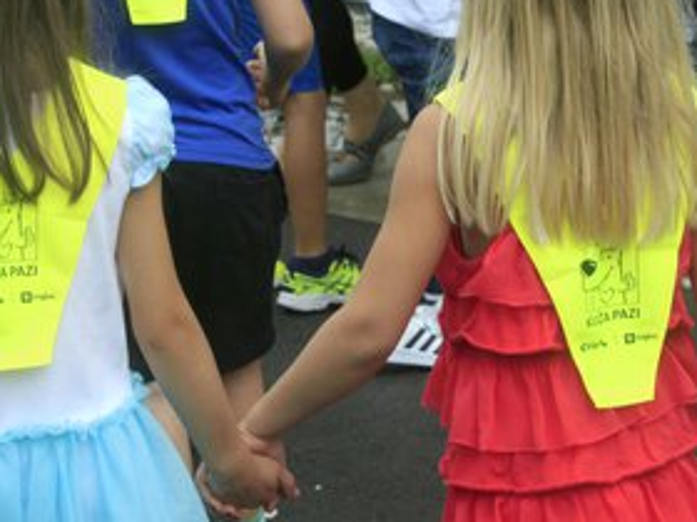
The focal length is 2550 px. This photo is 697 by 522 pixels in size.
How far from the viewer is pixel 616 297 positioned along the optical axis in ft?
11.9

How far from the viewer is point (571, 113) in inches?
143

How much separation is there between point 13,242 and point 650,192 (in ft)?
3.03

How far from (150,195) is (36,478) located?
0.45 metres

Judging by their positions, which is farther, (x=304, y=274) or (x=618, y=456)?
(x=304, y=274)

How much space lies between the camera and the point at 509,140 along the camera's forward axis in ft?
11.8

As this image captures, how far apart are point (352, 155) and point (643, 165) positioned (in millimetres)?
6043

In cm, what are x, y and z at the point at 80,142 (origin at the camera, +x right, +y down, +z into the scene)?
(-39, -17, 372)

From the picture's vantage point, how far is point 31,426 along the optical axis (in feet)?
12.4

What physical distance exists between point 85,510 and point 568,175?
861mm

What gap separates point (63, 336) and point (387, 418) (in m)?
3.26

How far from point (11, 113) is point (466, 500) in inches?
34.0

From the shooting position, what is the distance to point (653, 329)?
3.66 metres

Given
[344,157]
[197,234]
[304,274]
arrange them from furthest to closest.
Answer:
1. [344,157]
2. [304,274]
3. [197,234]

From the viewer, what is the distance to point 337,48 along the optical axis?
902 centimetres

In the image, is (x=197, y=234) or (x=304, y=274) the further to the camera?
(x=304, y=274)

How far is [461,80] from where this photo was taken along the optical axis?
3.71 metres

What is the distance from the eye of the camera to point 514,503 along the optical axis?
144 inches

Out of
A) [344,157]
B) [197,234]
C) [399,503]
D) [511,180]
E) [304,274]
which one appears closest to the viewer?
[511,180]

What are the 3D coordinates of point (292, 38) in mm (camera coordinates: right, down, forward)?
(-113, -451, 5203)

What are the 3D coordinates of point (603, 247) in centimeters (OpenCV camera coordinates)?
(36, -2, 364)

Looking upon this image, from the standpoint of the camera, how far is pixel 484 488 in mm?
3665

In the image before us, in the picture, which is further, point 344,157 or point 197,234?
point 344,157
